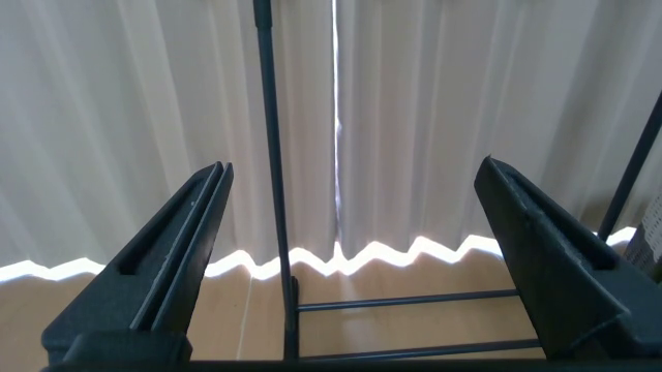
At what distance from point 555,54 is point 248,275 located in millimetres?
1059

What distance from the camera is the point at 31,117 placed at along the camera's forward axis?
2.807ft

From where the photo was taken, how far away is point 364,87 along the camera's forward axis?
0.85 meters

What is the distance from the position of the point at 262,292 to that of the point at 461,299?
0.59m

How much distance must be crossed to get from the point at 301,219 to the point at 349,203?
0.17m

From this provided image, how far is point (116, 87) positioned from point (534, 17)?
102.3 centimetres

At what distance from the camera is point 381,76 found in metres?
0.85

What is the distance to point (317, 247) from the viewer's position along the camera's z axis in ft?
3.60

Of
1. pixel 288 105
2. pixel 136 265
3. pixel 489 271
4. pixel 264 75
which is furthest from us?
pixel 489 271

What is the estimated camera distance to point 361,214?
3.407 ft

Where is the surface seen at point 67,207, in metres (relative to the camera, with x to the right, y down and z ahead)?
(-0.766, 0.065, 0.997)

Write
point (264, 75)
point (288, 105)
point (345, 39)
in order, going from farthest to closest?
point (288, 105)
point (345, 39)
point (264, 75)

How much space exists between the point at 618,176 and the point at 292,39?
1042mm

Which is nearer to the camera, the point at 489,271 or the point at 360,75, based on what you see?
the point at 360,75

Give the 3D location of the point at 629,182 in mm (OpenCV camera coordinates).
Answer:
(632, -6, 692)

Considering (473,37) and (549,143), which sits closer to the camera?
(473,37)

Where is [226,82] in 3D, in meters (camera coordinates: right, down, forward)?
(-0.241, -0.250, 0.814)

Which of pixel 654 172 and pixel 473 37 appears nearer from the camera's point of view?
pixel 473 37

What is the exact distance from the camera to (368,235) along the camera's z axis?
109.0cm

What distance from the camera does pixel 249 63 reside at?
2.564 ft

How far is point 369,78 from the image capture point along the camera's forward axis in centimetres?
84.1

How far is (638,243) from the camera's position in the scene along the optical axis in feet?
2.42

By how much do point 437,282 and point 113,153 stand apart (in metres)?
1.01
